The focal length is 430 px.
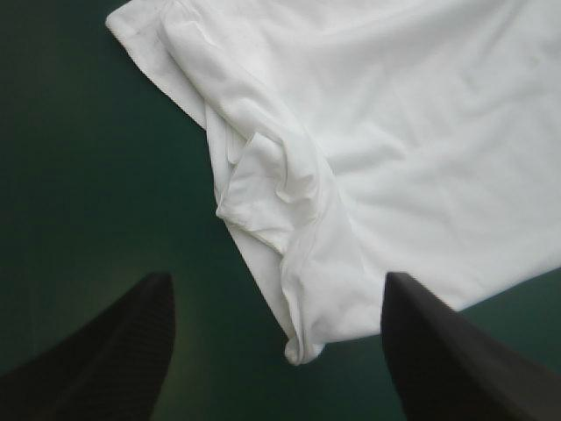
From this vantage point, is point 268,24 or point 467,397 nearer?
point 467,397

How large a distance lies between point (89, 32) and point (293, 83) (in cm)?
16.2

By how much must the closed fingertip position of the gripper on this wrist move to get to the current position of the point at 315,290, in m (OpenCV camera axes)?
(0.023, 0.033, 0.157)

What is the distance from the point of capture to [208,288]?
316 mm

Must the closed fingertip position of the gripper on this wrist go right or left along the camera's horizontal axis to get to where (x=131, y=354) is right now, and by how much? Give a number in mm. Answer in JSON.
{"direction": "left", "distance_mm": 31}

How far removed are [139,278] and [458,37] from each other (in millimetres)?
292

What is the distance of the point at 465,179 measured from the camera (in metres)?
0.310

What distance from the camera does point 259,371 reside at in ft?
1.013

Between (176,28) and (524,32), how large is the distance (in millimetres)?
252

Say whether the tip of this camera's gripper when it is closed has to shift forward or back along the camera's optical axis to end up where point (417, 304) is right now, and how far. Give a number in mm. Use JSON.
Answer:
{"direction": "back", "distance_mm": 24}

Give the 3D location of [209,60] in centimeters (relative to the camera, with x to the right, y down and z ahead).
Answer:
(-4.9, -9.2, 31.3)

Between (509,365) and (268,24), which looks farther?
(268,24)

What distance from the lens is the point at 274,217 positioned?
30.8cm

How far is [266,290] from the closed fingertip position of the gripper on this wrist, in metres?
0.197

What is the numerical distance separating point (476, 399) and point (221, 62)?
282 millimetres

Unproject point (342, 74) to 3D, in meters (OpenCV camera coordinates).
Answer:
(0.048, -0.085, 0.321)

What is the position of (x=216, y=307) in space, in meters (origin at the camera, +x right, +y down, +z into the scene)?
(-0.043, 0.086, 0.314)

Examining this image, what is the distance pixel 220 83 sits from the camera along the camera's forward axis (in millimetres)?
311

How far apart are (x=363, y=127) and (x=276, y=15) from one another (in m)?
0.107

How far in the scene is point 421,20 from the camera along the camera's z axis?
1.051ft

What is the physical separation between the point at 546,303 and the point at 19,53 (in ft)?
1.402

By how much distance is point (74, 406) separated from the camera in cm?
6.4

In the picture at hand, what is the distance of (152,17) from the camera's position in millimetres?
333

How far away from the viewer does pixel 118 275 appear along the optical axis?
32.0 centimetres
